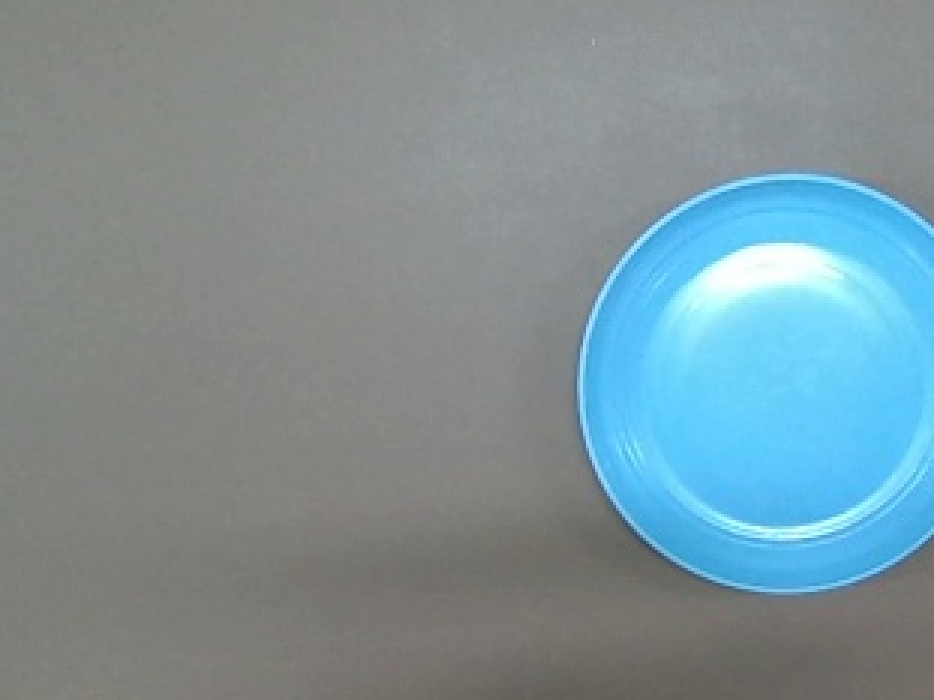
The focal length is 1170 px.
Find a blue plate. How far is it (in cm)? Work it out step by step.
Position in the image: (791, 365)
Opposite edges: (789, 175), (789, 590)
Size in the image = 590 - 175 = 415 px
Real size ≈ 19.5 cm
Depth = focal length * real size / size in the image = 1170 * 19.5 / 415 = 55.0 cm
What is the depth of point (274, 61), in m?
0.550
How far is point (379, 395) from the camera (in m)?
0.574
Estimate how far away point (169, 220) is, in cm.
56.2
